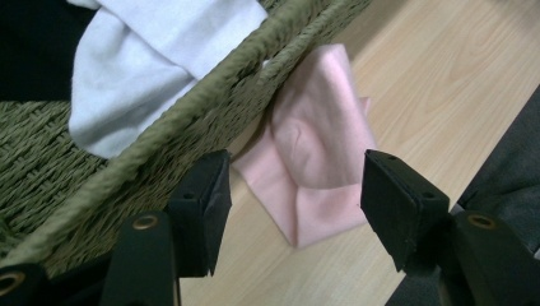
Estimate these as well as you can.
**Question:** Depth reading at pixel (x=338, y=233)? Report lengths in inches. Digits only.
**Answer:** 8.2

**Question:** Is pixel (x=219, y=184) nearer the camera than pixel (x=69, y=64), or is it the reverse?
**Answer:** pixel (x=219, y=184)

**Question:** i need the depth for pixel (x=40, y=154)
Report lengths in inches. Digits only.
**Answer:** 6.8

